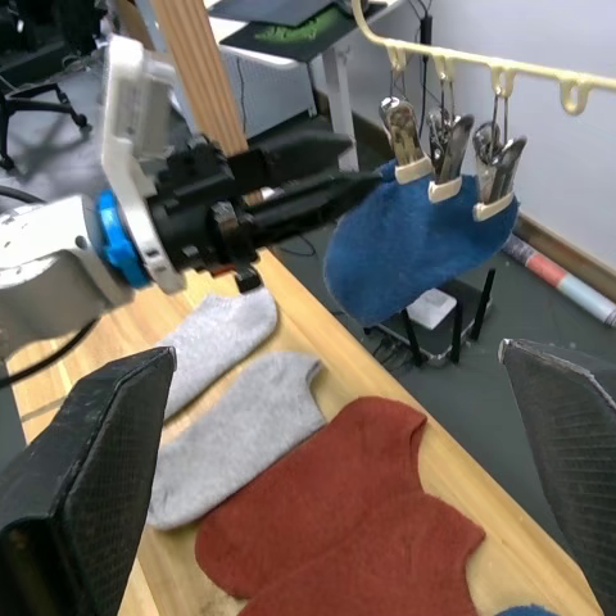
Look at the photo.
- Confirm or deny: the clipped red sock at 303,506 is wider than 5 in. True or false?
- false
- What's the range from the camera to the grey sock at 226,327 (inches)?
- 18.5 in.
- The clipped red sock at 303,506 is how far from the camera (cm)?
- Depth: 35.4 cm.
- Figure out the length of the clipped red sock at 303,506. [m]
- Probably 0.187 m.
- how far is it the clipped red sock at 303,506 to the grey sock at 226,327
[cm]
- It's about 18.0 cm.
